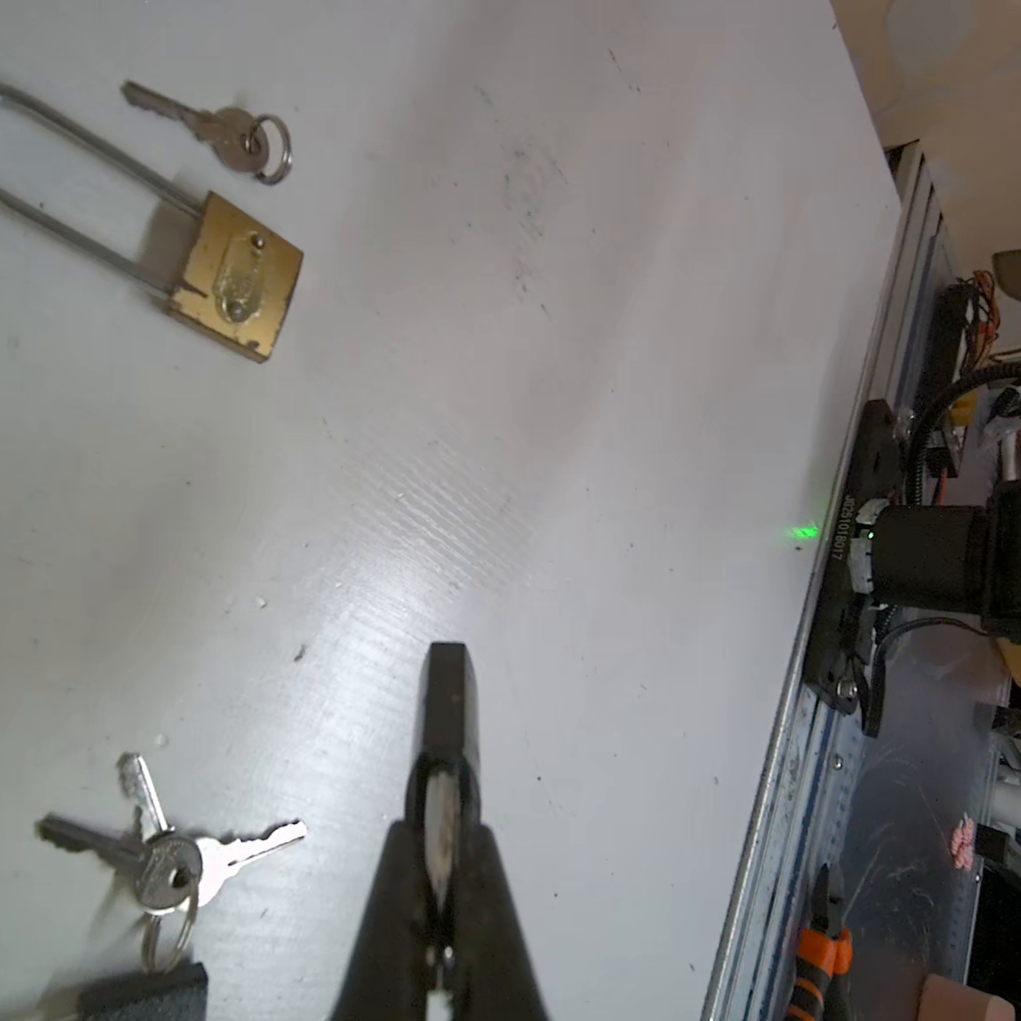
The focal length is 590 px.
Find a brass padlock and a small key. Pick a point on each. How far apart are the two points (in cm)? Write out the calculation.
Brass padlock: pixel (232, 290), depth ≈ 14.5 cm
Small key: pixel (226, 857), depth ≈ 15.8 cm
Difference across the image ≈ 13.8 cm
Depth difference = 15.8 − 14.5 = 1.3 cm
Distance = √(difference across the image² + depth difference²) = √(13.8² + 1.3²) = 13.9 cm
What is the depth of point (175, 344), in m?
0.15
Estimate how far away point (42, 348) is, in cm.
13.1
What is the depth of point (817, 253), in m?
0.36
